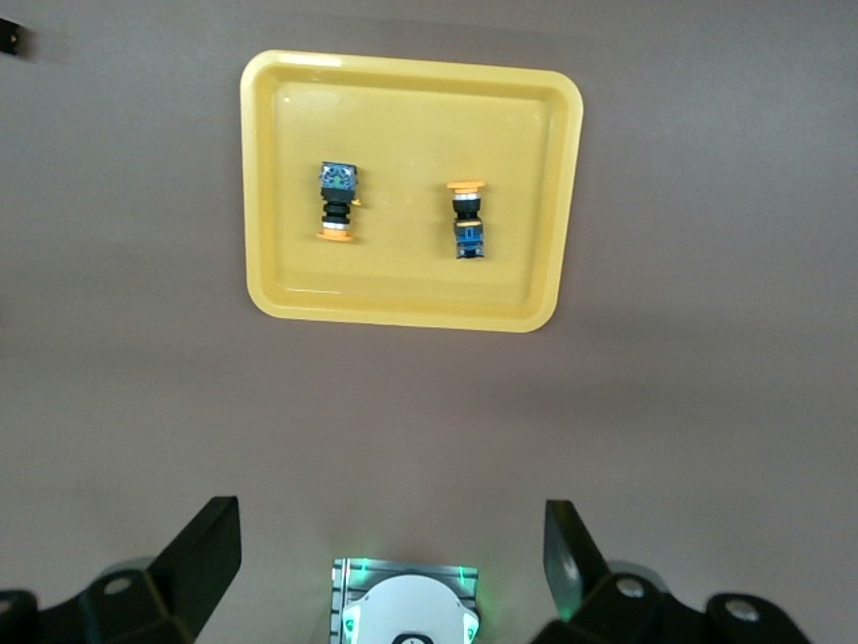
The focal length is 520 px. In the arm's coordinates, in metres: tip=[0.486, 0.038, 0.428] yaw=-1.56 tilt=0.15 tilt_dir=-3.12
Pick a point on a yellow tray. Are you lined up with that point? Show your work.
Yellow tray: at (402, 289)
Going straight down, the gripper lands at: (417, 274)
Offset right in the image ~ -0.016 m
Offset up in the image ~ -0.017 m
Image right, in the arm's axes = (cos(yaw), sin(yaw)) = (cos(-1.56), sin(-1.56)) = (0.011, -1.000)
Image up, in the arm's axes = (-sin(yaw), cos(yaw)) = (1.000, 0.011)
Move = offset right * image right + offset up * image up = -0.016 * (0.011, -1.000) + (-0.017) * (1.000, 0.011) = (-0.017, 0.016) m
New position = tip + move = (0.486, 0.038) + (-0.017, 0.016) = (0.469, 0.054) m
Length of the move = sqrt((-0.017)**2 + 0.016**2) = 0.023 m
Lined up (within 0.02 m)? 0.023 >= 0.02, so no
